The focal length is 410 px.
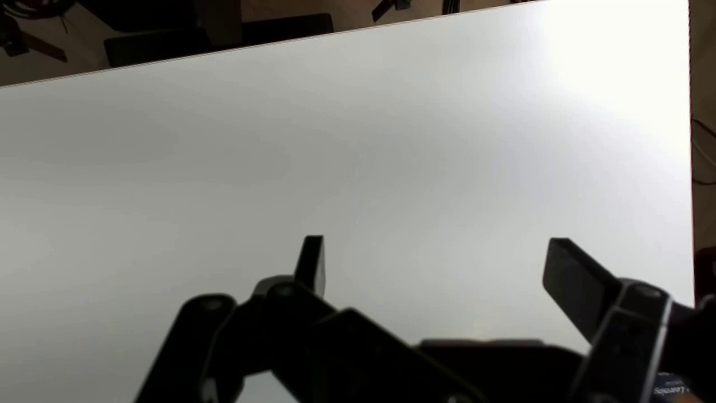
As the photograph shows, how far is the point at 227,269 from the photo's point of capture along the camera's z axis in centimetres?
52.1

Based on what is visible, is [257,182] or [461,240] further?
[461,240]

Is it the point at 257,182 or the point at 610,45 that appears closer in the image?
the point at 257,182

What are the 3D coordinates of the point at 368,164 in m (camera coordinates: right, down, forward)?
(0.011, -0.052, 0.544)

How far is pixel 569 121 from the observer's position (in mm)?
618

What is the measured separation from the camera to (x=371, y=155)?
543mm

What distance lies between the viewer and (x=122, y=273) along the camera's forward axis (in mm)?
487

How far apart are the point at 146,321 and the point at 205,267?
3.77 inches

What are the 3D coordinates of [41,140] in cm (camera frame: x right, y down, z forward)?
(-34.0, -6.7, 43.9)

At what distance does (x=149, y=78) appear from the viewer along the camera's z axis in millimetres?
454

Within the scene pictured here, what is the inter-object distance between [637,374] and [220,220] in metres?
0.48

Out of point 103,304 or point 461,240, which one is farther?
point 461,240

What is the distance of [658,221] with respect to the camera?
0.71 meters

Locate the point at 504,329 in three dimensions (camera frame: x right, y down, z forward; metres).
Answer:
(0.234, 0.205, 0.663)

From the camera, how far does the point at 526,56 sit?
575 mm

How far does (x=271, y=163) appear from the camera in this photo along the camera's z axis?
510 millimetres

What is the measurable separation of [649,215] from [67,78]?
85.8cm

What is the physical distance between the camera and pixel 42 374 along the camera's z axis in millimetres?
485

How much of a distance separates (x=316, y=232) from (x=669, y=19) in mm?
623

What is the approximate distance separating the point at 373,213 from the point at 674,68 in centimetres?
53.9

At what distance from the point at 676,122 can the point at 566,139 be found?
8.55 inches

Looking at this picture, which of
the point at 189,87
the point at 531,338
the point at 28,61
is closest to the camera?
the point at 189,87

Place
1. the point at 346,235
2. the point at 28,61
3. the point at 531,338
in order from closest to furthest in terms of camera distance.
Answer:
1. the point at 346,235
2. the point at 531,338
3. the point at 28,61
